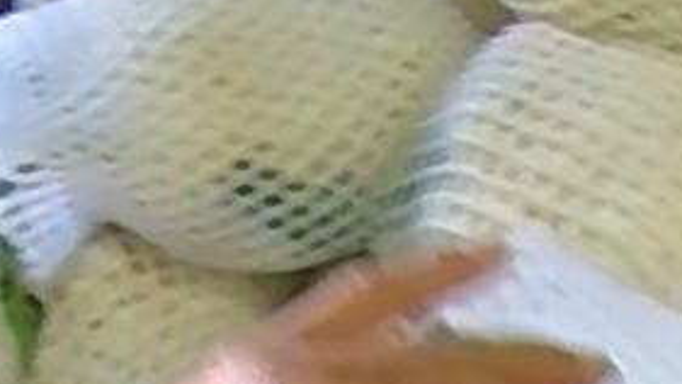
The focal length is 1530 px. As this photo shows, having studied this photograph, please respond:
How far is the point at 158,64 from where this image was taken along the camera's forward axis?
676 millimetres

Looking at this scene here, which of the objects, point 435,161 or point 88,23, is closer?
point 435,161

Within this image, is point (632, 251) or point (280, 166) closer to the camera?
point (632, 251)

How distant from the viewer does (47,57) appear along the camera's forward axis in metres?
0.699

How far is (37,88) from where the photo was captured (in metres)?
0.689

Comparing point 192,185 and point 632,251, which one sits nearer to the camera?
point 632,251

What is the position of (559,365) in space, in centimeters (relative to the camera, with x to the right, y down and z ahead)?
(5.7, 4.5, 39.7)

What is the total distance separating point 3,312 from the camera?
27.00 inches

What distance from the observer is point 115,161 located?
66.5cm

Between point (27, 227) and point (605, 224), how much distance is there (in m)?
0.252

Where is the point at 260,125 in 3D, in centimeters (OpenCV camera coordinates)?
(-3.5, -2.9, 66.7)

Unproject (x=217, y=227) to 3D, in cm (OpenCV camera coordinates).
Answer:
(-5.4, 1.5, 67.2)

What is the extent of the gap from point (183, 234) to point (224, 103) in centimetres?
6.2

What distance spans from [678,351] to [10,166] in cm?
34.0

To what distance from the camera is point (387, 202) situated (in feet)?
2.267

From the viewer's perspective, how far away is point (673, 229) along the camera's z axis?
1.895 feet

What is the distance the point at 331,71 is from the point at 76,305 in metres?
0.155

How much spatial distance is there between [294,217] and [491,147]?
0.358 feet

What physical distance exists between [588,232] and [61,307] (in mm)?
243

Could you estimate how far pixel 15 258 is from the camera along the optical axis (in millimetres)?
671

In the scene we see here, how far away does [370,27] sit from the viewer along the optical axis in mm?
697
